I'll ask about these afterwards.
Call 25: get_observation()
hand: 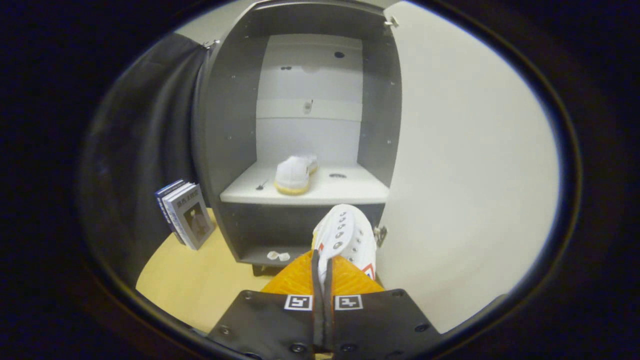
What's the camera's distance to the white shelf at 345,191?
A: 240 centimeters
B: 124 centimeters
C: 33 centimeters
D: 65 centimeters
C
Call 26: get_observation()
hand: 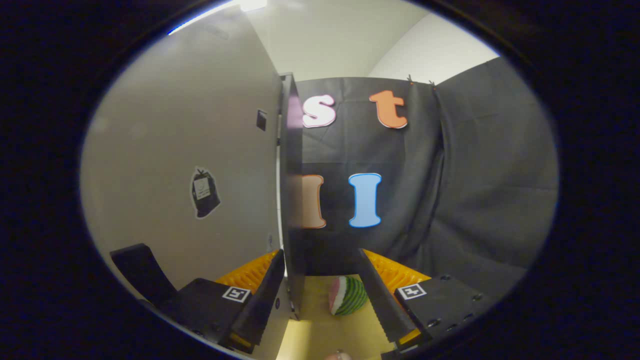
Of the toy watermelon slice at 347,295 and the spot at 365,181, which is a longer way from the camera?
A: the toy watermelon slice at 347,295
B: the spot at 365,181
B
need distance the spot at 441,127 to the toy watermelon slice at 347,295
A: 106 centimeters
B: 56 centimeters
A
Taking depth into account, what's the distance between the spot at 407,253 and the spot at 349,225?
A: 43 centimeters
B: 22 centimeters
A
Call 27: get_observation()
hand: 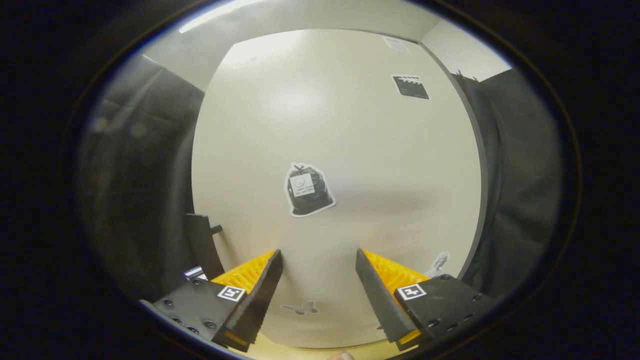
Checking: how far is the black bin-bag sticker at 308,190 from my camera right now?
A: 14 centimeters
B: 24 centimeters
A
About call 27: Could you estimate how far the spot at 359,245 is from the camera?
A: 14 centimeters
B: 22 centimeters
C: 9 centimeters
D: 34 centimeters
A
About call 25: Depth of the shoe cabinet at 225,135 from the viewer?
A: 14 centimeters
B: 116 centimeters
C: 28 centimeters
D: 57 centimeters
C
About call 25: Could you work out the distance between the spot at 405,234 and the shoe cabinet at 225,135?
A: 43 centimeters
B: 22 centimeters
A
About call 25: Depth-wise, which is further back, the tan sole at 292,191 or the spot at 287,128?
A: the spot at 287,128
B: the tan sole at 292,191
A
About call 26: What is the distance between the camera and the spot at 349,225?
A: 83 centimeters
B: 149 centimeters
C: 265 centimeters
A
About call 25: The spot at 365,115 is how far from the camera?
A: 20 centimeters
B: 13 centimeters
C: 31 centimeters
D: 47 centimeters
D
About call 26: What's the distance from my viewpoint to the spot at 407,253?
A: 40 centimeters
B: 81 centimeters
B
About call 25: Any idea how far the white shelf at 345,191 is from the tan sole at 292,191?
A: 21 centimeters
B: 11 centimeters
B
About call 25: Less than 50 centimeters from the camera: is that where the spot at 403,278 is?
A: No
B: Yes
B
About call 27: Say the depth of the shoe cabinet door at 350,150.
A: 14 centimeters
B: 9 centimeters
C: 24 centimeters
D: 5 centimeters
A
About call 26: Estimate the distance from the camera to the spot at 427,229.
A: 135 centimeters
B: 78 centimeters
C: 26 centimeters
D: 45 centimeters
B
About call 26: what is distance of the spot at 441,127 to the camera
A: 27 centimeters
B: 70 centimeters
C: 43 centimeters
B
